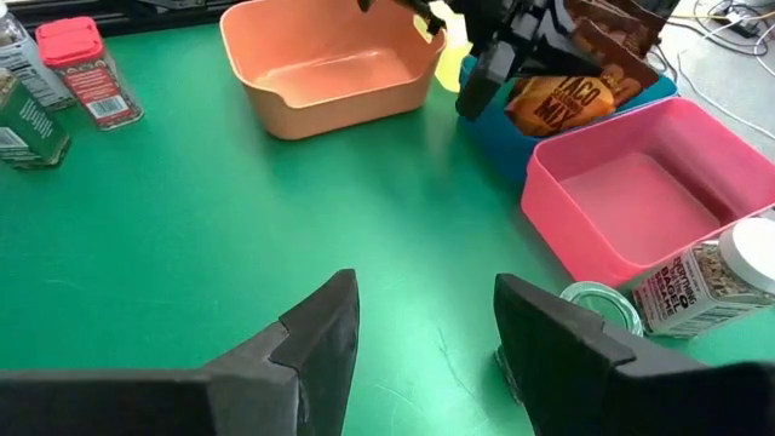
Q: Please estimate the fingertips' distance from the pink tray at (x=647, y=181). (in inches) Return JSON.
A: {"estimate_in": 14.9}
Q: What would it take, sideways and vertically, for the arm to point at the white-lidded jar at (x=711, y=286)? (in inches) Return JSON. Count left and up as positive.
A: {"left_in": -7.4, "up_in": -2.8}
Q: fingertips to the white-lidded jar at (x=711, y=286), forward component along the approach axis only? (in inches) Return JSON.
A: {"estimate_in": 4.8}
Q: how far is the blue tray at (x=506, y=147) in front of gripper along the direction its pointing
(in inches) Return JSON.
A: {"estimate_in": 10.7}
